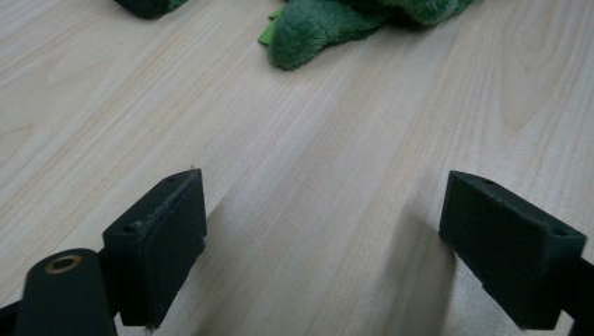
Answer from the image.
(1) Find out if the spot at <394, 60> is farther than 29 cm from the camera
Format: JSON
Solution: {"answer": false}
(2) Find out if the spot at <456, 42> is farther than 40 cm from the camera
Format: JSON
Solution: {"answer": false}
(3) Find out if the spot at <18, 126> is farther than 20 cm from the camera
Format: JSON
Solution: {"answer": false}
(4) Find out if the spot at <481, 122> is farther than 5.4 cm from the camera
Format: JSON
Solution: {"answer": true}
(5) Find out if the spot at <489, 122> is farther than 17 cm from the camera
Format: JSON
Solution: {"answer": false}
(6) Find out if the spot at <189, 83> is farther than 6.8 cm from the camera
Format: JSON
Solution: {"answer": true}
